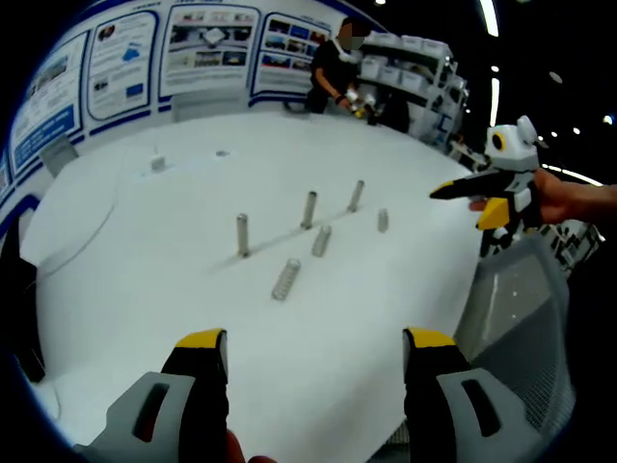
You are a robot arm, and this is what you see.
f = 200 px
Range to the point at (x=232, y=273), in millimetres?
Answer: 221 millimetres
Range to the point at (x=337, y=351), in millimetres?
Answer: 175 millimetres
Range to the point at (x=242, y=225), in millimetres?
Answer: 207 millimetres
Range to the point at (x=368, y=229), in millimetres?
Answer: 332 millimetres
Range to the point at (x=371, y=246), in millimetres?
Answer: 299 millimetres
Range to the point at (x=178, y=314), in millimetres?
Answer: 167 millimetres
